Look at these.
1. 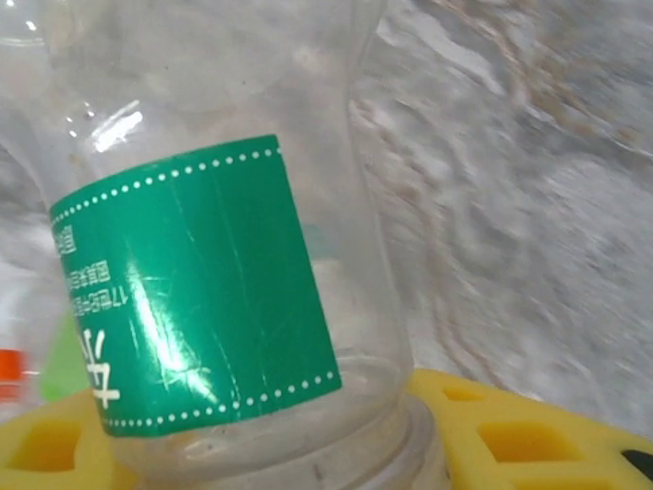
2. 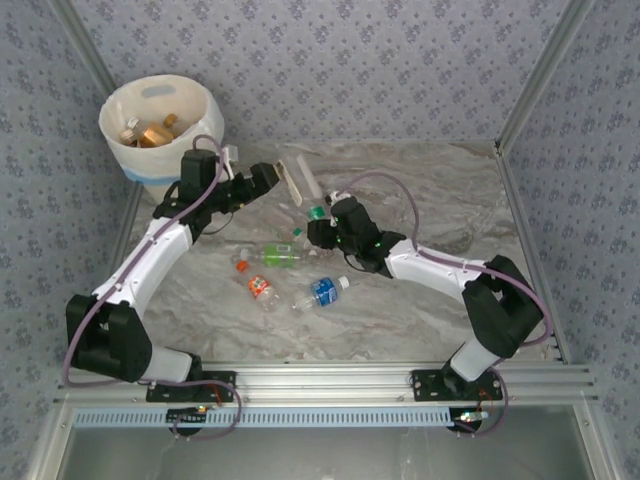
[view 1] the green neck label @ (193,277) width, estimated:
0.03 m
